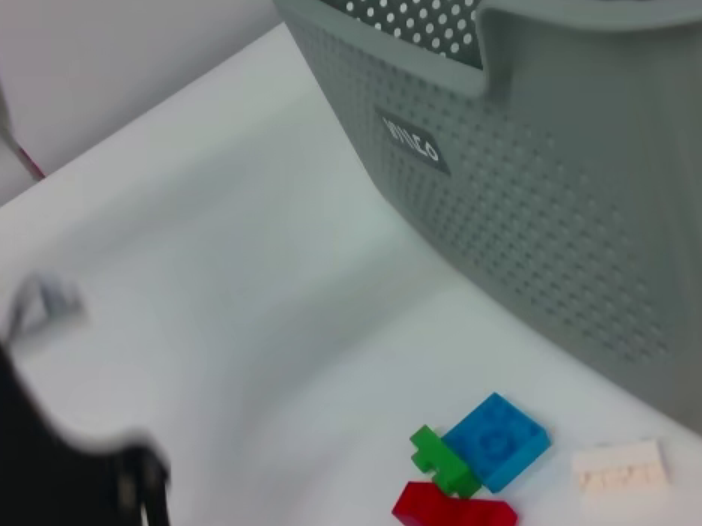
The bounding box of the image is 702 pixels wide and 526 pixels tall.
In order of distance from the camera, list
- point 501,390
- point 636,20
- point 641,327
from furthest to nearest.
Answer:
point 501,390, point 641,327, point 636,20

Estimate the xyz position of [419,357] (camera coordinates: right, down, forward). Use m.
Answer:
(0.032, 0.045, 0.428)

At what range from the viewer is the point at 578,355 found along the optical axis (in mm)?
374

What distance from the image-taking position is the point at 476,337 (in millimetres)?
422

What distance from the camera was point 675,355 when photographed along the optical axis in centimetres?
29.8

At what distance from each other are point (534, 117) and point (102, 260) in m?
0.428

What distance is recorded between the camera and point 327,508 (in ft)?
1.273

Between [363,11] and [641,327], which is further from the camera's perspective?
[363,11]

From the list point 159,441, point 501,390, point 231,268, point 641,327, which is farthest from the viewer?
point 231,268

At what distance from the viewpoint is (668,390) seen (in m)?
0.323

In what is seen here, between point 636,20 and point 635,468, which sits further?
point 635,468

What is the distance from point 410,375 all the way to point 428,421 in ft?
0.101

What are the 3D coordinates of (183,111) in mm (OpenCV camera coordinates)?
(-137, -125, 746)

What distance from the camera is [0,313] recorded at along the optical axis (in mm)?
632

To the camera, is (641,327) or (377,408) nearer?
(641,327)

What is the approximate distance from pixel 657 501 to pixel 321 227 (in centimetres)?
27.0

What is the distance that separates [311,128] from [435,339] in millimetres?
249

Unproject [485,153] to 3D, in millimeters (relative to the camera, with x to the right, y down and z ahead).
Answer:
(47, -38, 314)

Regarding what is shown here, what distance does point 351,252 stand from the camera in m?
0.510

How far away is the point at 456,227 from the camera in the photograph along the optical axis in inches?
15.58

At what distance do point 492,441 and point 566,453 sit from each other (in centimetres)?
2.8

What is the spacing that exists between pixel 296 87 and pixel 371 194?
18.1 cm

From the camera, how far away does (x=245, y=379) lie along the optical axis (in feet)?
1.545
